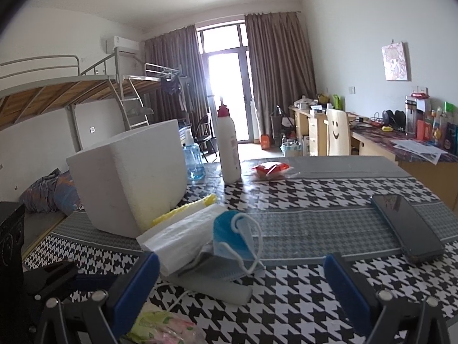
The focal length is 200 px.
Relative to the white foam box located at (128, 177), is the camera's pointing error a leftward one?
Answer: no
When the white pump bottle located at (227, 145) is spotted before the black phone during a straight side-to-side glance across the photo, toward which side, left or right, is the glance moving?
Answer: right
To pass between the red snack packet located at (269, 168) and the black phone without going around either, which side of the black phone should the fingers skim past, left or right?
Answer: left
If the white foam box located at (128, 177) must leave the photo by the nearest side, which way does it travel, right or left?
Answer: left
